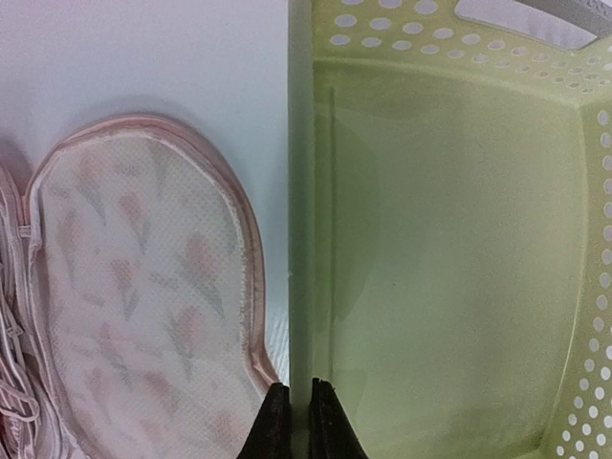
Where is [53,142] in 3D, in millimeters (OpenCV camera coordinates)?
(-188, -68, 196)

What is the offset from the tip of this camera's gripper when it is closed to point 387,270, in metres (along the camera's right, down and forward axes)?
(0.043, -0.031, 0.065)

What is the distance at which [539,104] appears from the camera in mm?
146

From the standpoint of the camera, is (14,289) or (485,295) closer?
(485,295)

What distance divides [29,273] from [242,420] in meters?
0.191

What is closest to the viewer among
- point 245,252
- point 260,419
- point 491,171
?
point 260,419

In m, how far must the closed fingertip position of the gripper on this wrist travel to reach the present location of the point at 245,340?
0.101

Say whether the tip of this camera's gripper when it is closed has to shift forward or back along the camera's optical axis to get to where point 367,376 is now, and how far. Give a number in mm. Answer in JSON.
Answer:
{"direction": "forward", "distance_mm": 70}

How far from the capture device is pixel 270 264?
18.5 centimetres

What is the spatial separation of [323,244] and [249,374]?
0.098 m

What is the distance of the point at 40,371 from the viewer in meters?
0.195

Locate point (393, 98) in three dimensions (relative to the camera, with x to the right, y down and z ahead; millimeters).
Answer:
(47, -66, 151)

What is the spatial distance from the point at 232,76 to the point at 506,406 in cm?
27.0

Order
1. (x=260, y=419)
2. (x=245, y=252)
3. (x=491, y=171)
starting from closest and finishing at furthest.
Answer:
(x=260, y=419)
(x=491, y=171)
(x=245, y=252)

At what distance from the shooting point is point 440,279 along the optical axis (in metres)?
0.158

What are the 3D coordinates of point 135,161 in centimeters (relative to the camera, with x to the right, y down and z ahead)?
(-10.4, -4.4, 18.8)

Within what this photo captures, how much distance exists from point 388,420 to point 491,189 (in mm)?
142

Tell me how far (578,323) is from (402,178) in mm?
161

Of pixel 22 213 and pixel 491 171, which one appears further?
pixel 22 213

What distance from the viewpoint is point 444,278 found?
158 mm

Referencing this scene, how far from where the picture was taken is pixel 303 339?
0.077 metres

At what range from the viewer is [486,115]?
0.488 ft

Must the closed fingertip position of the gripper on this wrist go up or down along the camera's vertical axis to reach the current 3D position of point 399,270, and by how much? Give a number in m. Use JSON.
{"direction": "up", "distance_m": 0.031}

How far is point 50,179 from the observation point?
193 millimetres

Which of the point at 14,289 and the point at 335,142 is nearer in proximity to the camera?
the point at 335,142

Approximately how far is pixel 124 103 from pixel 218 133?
75 millimetres

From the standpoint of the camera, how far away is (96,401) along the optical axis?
0.204 m
